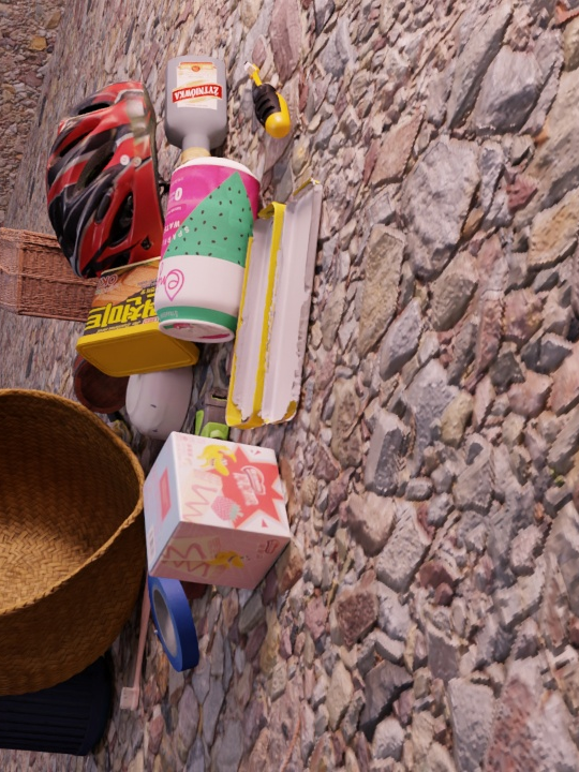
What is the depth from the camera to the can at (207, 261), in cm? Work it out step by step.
Edges: (220, 157), (190, 341)
Actual size across the line of sight: about 18.2 cm
Size in the image = sqrt((220 - 190)^2 + (341 - 157)^2) = 186 px
Focal length: about 980 px
Depth = focal length * actual size / size in the image = 980 * 18.2 / 186 = 95.9 cm
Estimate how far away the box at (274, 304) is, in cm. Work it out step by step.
Edges: (304, 184), (274, 423)
Actual size across the line of sight: about 21.0 cm
Size in the image = sqrt((304 - 274)^2 + (423 - 184)^2) = 241 px
Depth = focal length * actual size / size in the image = 980 * 21.0 / 241 = 85.4 cm
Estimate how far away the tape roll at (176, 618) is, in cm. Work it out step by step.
Edges: (163, 578), (184, 670)
Actual size across the line of sight: about 8.8 cm
Size in the image = sqrt((184 - 163)^2 + (670 - 578)^2) = 94 px
Depth = focal length * actual size / size in the image = 980 * 8.8 / 94 = 91.7 cm
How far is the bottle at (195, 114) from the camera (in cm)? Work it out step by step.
Edges: (185, 55), (185, 161)
Actual size across the line of sight: about 12.0 cm
Size in the image = 161 - 55 = 106 px
Depth = focal length * actual size / size in the image = 980 * 12.0 / 106 = 110.9 cm
